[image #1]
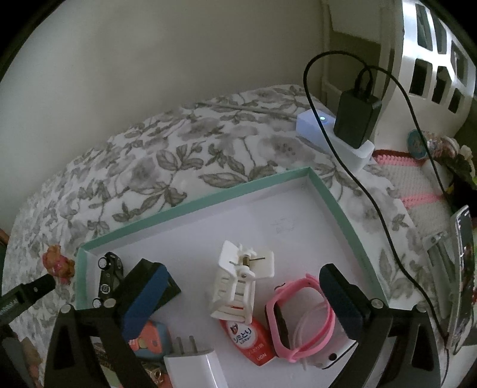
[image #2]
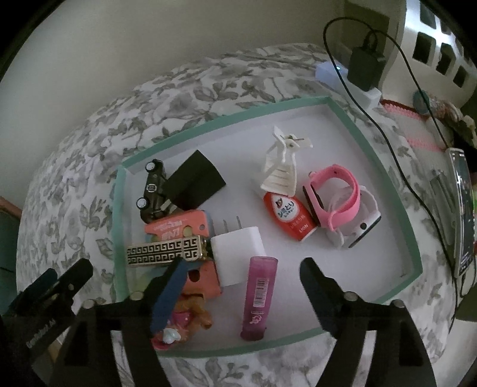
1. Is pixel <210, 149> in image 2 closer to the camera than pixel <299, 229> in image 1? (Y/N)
N
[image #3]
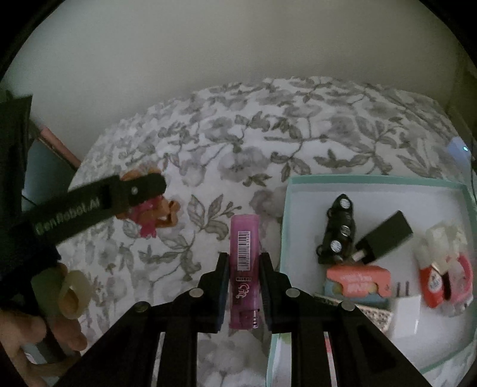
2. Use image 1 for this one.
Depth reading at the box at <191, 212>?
7.1 inches
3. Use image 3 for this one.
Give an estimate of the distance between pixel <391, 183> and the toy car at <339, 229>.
3.9 inches
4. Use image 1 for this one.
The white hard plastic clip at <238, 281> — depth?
4.1 inches
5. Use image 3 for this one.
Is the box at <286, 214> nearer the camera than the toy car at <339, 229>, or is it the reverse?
the toy car
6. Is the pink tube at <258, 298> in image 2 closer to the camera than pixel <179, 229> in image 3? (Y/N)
Y
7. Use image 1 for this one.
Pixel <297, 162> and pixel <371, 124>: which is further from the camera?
pixel <297, 162>
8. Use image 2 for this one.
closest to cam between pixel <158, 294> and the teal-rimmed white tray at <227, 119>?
pixel <158, 294>
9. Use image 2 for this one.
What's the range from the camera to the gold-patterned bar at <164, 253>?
5.6 inches
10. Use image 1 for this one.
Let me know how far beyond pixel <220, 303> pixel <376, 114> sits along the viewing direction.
1.4 inches
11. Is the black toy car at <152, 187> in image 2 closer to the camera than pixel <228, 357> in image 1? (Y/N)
N
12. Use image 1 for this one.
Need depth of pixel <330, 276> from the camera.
3.3 inches
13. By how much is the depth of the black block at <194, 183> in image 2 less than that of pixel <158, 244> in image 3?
3.5 inches
